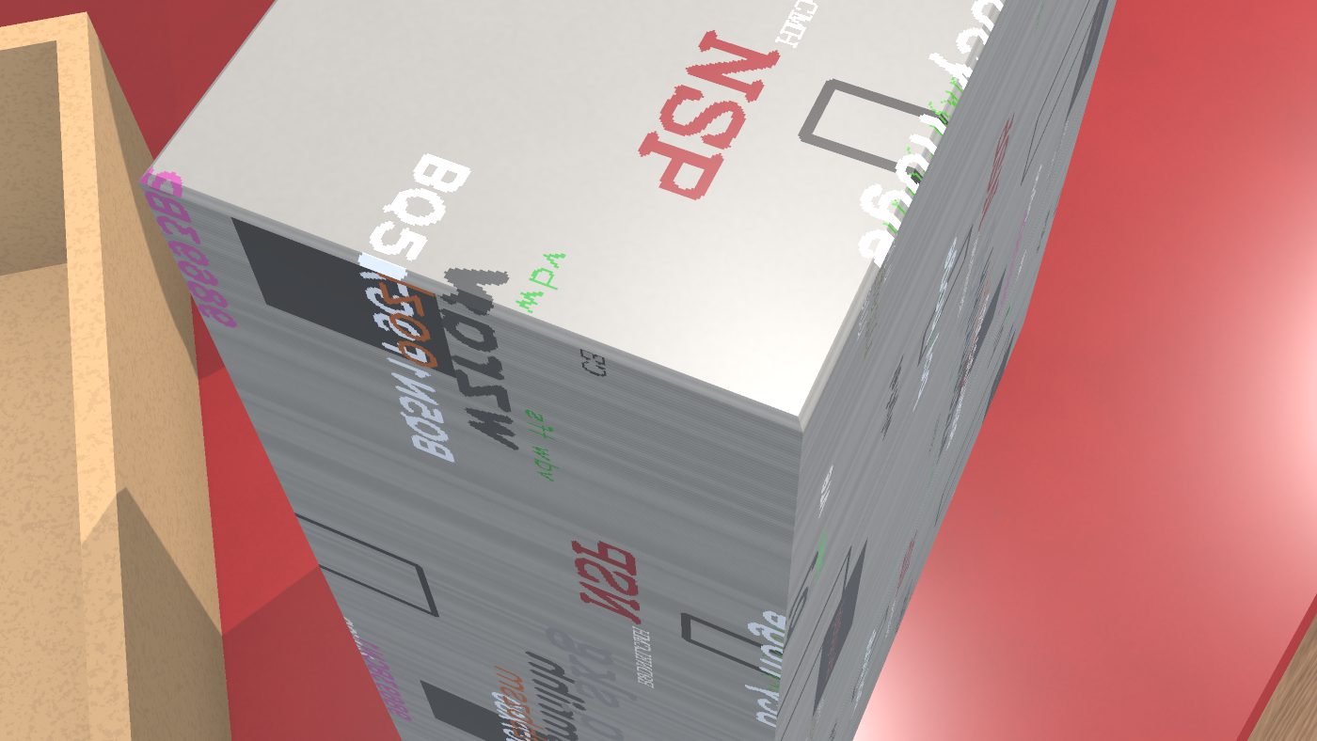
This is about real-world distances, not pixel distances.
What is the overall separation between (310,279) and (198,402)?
0.803 feet

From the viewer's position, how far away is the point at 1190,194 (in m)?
0.41

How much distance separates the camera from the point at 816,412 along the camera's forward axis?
139 mm

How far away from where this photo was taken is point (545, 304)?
142mm

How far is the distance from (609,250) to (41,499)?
265mm

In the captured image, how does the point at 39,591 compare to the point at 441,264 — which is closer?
the point at 441,264

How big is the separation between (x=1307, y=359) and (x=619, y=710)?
0.23 metres

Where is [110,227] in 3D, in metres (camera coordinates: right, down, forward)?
(-0.106, -0.028, 0.331)

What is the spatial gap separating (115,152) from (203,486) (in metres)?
0.07

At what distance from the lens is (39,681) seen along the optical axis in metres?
0.35

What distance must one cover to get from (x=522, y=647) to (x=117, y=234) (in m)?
0.16

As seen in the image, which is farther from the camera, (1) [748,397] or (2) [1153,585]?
(2) [1153,585]

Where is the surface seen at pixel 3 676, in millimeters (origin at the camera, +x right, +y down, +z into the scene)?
(-135, 63, 352)

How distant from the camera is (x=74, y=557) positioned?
36.6cm

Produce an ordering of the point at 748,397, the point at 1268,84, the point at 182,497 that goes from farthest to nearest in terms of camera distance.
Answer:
the point at 1268,84 > the point at 182,497 > the point at 748,397

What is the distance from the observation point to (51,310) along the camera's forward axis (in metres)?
0.40

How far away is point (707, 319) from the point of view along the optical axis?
141 mm

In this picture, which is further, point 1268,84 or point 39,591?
point 1268,84

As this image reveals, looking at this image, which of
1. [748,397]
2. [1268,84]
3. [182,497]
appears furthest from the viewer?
[1268,84]

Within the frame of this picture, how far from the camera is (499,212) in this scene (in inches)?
5.80

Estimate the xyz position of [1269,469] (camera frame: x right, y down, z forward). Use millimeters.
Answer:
(133, 22, 372)

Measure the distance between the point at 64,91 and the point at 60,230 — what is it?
0.06 metres

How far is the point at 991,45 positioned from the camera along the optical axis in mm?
161
